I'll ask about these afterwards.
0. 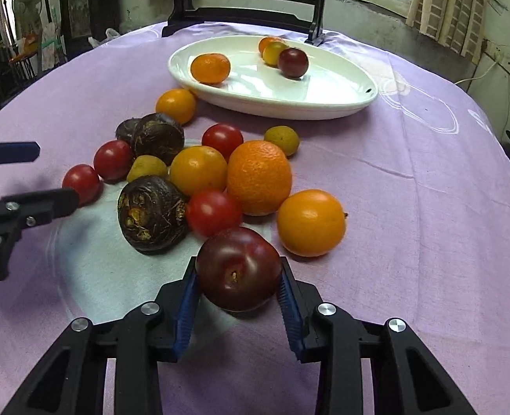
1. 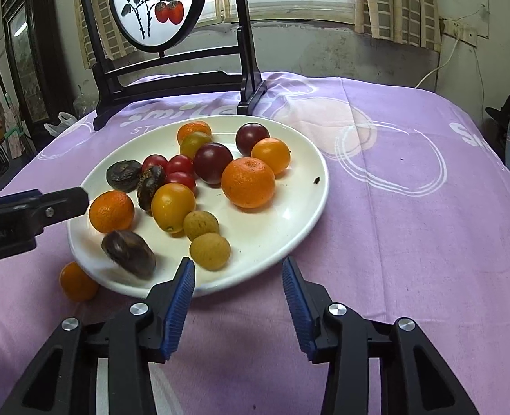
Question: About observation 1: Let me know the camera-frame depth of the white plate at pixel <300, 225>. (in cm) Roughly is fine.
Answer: I'd estimate 17 cm.

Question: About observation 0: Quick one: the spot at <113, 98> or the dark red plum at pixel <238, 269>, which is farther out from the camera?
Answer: The spot at <113, 98> sits farther back.

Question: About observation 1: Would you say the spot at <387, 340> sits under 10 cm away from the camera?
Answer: Yes.

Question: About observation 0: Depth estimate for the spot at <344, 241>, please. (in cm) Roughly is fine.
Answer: That's 15 cm.

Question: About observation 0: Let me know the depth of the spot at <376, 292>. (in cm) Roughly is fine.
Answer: Approximately 13 cm.

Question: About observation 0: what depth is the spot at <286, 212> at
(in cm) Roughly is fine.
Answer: 13 cm.

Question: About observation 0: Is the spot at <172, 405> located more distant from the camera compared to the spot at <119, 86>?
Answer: No.

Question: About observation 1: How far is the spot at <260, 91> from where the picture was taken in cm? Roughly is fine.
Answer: Around 41 cm.

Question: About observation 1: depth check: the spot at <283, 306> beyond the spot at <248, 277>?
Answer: Yes.

